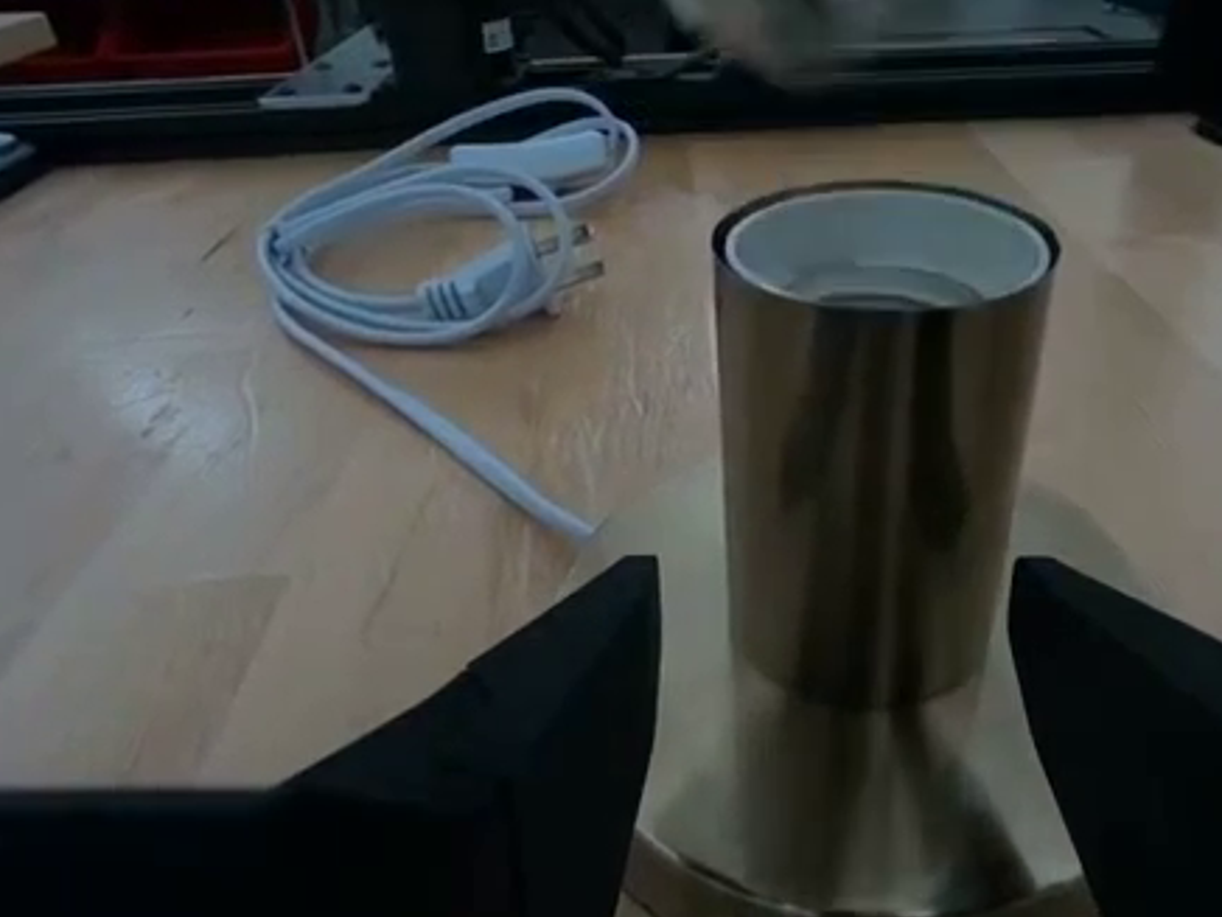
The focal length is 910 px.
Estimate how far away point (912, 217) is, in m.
0.116
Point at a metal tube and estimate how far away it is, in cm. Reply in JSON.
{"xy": [839, 405], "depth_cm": 10.3}
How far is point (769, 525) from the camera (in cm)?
11.9
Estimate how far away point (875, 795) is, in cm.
12.0
